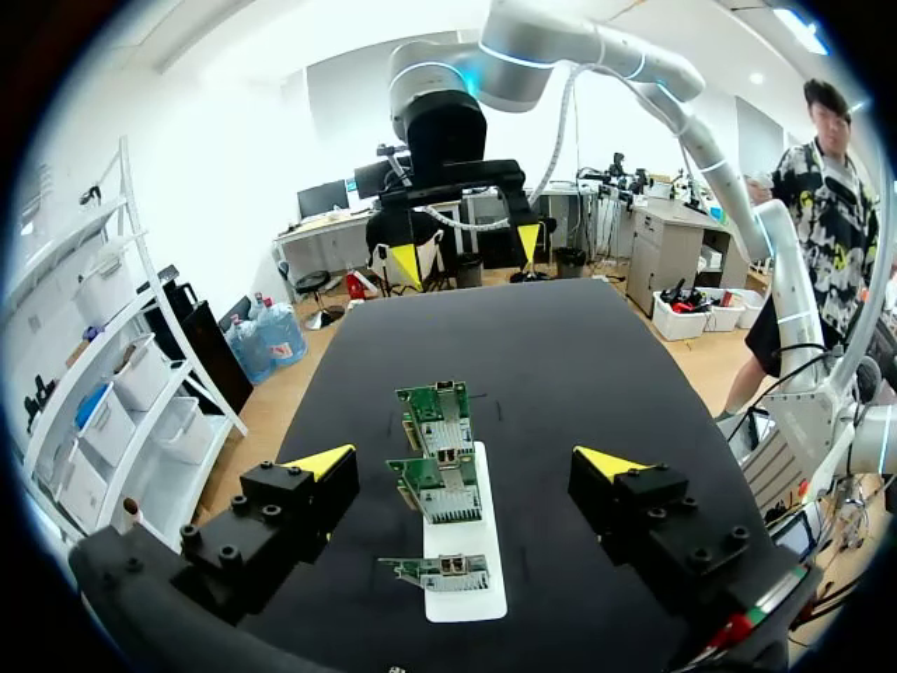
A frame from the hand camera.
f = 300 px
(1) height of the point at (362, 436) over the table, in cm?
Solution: 0.0 centimeters
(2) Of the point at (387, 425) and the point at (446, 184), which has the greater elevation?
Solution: the point at (446, 184)
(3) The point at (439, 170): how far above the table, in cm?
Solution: 32.2 centimeters
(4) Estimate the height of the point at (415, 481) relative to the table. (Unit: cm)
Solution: 12.2 centimeters
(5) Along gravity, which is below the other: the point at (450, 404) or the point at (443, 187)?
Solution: the point at (450, 404)
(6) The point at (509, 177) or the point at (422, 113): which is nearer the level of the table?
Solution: the point at (509, 177)
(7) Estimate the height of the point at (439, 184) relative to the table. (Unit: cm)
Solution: 30.9 centimeters
